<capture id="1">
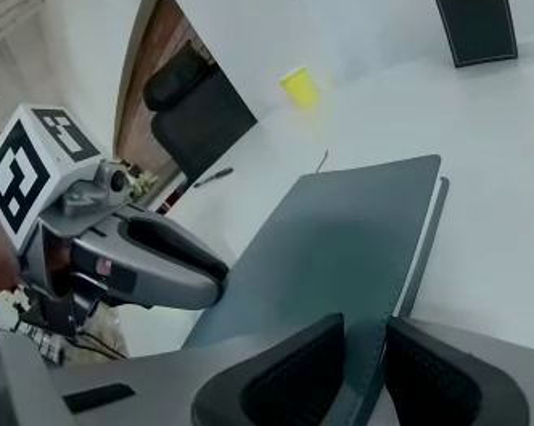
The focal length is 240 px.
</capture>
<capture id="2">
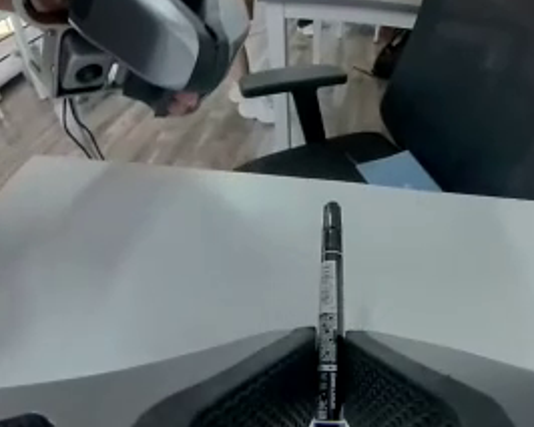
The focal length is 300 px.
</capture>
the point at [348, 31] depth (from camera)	104 in.
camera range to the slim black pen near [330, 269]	5 in.
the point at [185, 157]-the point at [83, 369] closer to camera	The point at [83, 369].
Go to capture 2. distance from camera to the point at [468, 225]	7 in.
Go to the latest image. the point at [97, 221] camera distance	9 in.
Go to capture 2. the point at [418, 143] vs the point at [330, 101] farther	The point at [330, 101].
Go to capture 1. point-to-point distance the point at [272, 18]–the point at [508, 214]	24 in.
